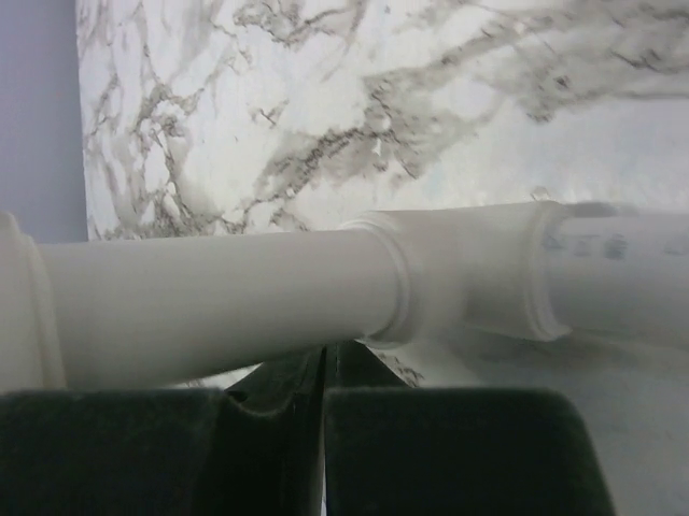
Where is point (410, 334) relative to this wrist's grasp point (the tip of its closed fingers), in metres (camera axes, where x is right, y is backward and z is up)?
(0.023, 0.039, 0.000)

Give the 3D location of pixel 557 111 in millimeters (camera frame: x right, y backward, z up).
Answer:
(56, -113, 40)

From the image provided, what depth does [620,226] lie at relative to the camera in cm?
9.7

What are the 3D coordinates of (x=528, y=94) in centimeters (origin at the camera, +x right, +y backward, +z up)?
(5.1, -11.8, 4.7)

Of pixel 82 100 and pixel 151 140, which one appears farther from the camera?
pixel 82 100

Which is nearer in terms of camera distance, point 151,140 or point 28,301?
point 28,301

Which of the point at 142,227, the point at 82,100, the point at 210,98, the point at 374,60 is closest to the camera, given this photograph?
the point at 374,60

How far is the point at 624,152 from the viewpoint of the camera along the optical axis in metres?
0.102

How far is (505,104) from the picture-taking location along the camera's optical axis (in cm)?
12.3

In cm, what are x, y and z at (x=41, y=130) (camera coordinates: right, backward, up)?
(-39.8, -54.3, 16.9)

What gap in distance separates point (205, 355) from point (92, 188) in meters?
0.532

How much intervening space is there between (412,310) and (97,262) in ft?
0.228

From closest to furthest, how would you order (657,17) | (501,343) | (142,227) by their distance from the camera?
(657,17) < (501,343) < (142,227)

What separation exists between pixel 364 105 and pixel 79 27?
0.514 m

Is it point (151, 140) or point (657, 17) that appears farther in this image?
point (151, 140)

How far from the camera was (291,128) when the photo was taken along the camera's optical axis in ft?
0.661

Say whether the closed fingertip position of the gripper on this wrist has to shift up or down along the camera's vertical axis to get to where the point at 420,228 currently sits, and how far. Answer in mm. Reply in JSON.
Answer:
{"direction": "up", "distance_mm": 28}

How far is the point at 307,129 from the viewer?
0.192 meters

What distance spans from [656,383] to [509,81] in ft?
0.291

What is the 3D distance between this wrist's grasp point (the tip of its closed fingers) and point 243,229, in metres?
0.115

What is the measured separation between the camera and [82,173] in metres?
0.580

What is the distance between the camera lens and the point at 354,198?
174 mm

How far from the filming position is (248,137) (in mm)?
232

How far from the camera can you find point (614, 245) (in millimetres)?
95

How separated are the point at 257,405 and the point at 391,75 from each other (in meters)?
0.129

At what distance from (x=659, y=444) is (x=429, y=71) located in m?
0.125

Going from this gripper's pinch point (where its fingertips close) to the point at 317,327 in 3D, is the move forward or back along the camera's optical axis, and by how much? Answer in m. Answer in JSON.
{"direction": "back", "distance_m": 0.056}
